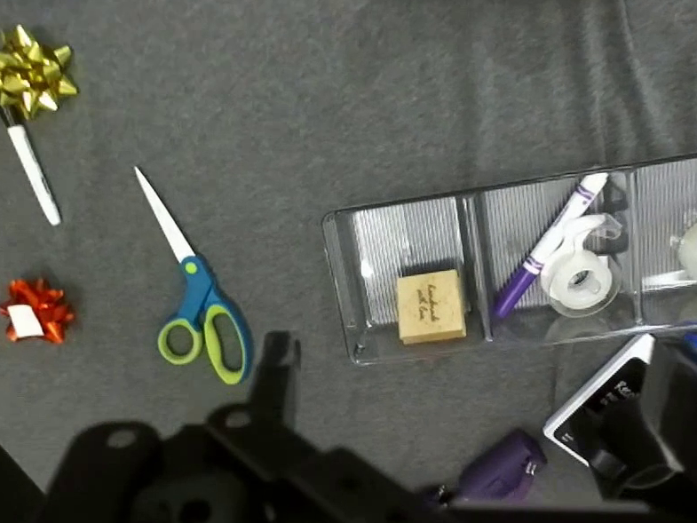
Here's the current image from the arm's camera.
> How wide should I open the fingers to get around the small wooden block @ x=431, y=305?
About 5.2 cm.
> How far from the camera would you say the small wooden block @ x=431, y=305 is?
About 52.0 cm.
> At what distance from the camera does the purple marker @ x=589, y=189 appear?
About 50.1 cm.
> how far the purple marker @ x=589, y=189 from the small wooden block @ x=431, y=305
About 15.0 cm.
